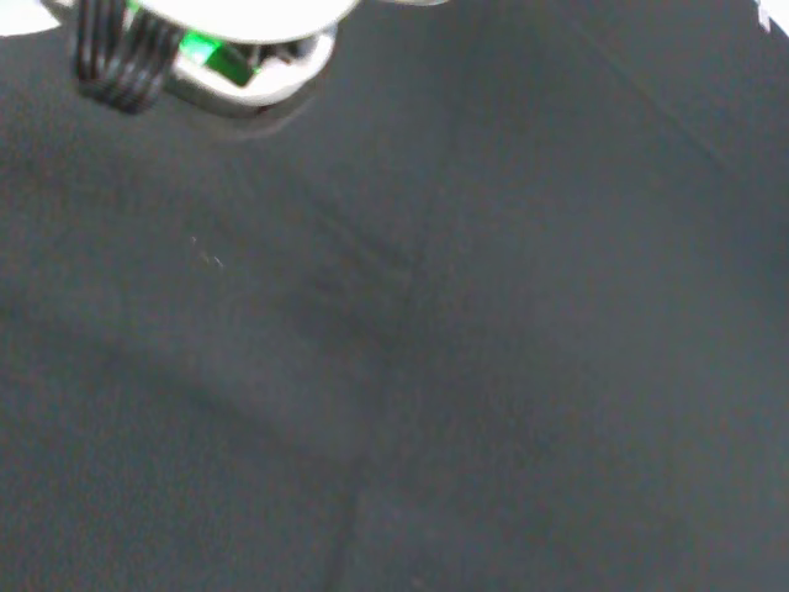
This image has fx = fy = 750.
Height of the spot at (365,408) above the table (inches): 0.0
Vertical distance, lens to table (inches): 11.3
